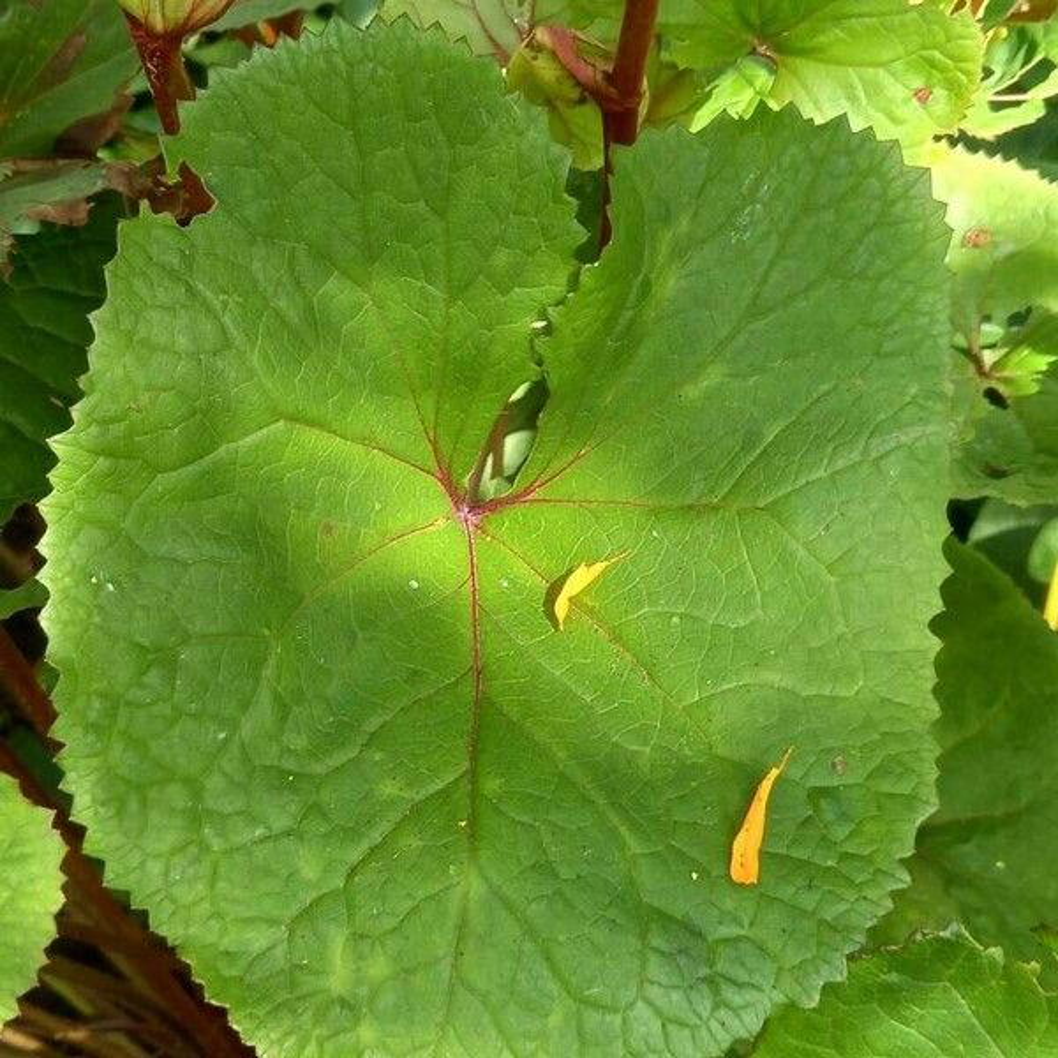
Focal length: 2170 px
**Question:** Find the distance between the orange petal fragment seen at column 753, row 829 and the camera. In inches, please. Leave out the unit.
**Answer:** 22.9

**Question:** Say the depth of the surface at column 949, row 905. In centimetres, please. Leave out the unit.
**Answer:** 72.9

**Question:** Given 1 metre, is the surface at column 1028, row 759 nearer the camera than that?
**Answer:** Yes

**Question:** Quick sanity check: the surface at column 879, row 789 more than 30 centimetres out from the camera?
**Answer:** Yes

